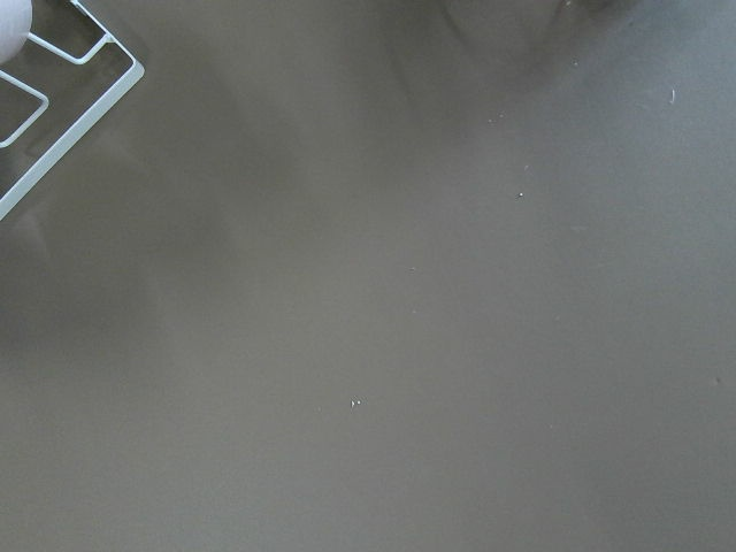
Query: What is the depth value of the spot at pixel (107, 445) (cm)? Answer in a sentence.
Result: The spot at pixel (107, 445) sits 35.0 centimeters from the camera.
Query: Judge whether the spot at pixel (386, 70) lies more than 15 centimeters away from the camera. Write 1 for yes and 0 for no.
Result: 1
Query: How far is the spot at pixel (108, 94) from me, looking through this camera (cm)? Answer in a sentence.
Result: Along the camera's viewing axis, the spot at pixel (108, 94) is 34.2 centimeters out.
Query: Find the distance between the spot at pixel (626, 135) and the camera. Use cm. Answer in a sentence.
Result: The estimated depth of the spot at pixel (626, 135) from the camera is 35.2 centimeters.
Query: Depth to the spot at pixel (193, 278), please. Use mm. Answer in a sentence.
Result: The spot at pixel (193, 278) lies at roughly 350 millimeters from the camera.
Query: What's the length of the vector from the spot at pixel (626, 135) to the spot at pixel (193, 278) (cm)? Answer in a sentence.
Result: Taking depth into account, the spot at pixel (626, 135) and the spot at pixel (193, 278) are 29.9 centimeters apart.
